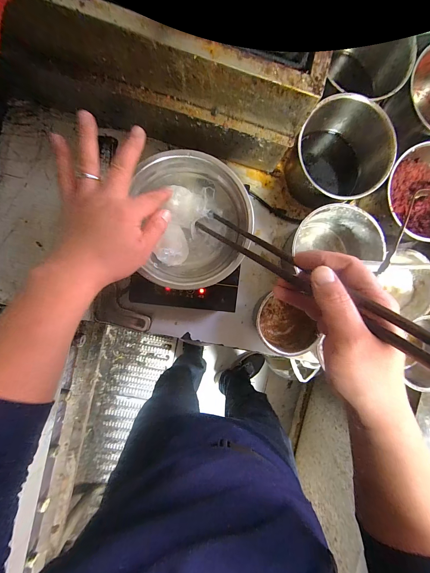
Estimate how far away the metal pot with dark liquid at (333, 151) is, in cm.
45.5
